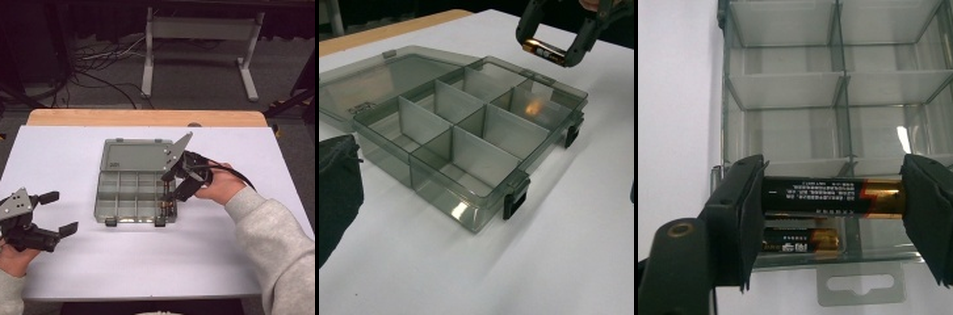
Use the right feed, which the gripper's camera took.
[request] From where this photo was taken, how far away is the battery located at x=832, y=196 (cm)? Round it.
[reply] 8 cm
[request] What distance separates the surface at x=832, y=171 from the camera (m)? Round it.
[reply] 0.16 m
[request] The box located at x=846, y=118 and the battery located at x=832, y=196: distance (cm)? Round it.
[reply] 8 cm
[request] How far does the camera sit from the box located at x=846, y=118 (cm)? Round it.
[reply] 16 cm
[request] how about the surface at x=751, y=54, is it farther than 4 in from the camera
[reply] yes
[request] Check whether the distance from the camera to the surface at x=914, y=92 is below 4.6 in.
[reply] no
